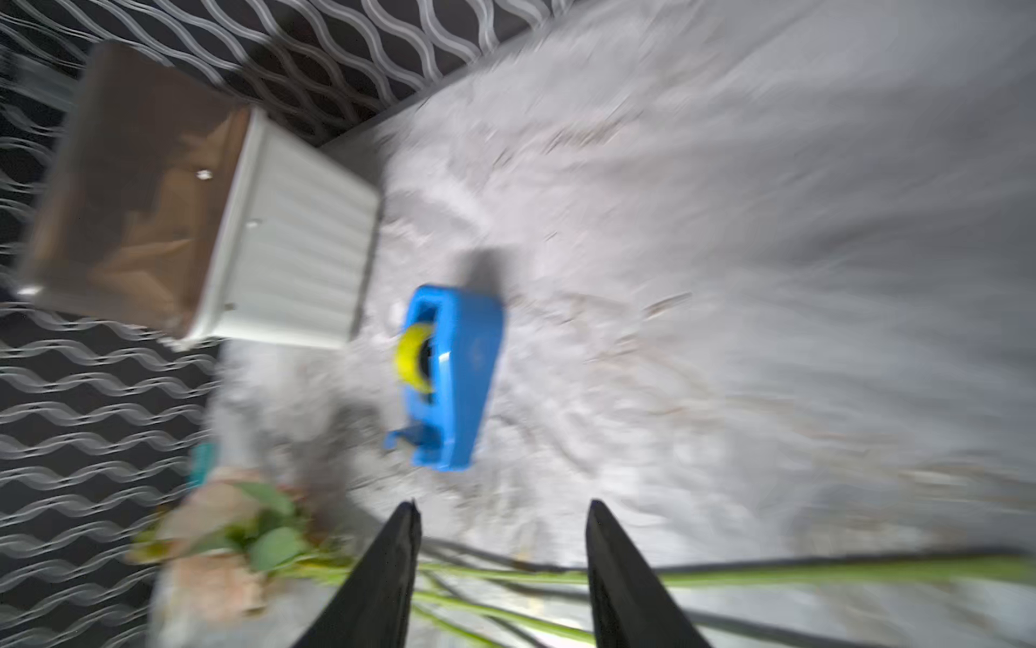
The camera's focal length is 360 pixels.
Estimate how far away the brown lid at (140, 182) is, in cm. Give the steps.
Actual size ≈ 17.2 cm
Endpoints: (99, 316), (175, 69)
Size in the image = √((175 − 99)² + (316 − 69)²) = 258 px
Depth = focal length × actual size / size in the image = 360 × 17.2 / 258 = 24.0 cm
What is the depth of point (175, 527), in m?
0.280
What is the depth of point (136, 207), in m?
0.247
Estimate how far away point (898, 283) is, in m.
0.145
